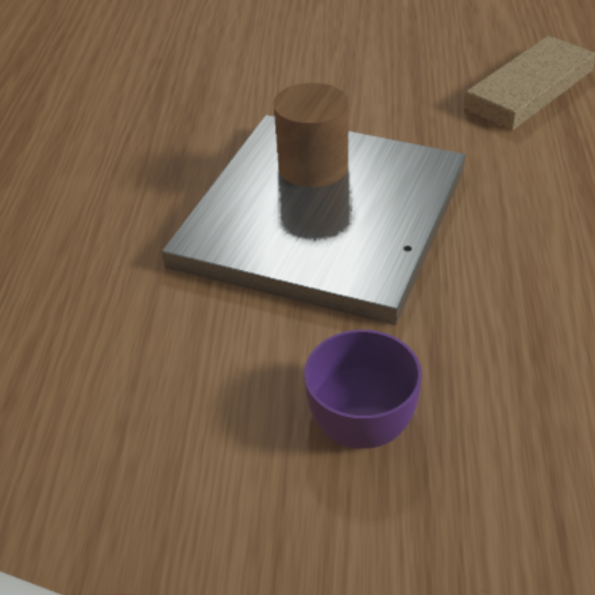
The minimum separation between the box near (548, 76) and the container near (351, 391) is 20.6 cm.
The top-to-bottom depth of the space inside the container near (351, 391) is 2.0 cm.
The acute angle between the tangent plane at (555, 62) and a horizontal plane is 0 deg.
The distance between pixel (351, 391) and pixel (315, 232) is 9.9 cm.
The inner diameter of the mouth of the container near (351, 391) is 4.5 cm.
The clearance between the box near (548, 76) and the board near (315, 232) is 5.0 cm.
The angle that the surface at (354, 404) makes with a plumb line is 90 deg.
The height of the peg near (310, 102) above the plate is 3.9 cm.
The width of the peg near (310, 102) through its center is 3.9 cm.
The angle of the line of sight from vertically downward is 46 deg.
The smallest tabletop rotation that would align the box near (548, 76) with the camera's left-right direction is 46 deg.
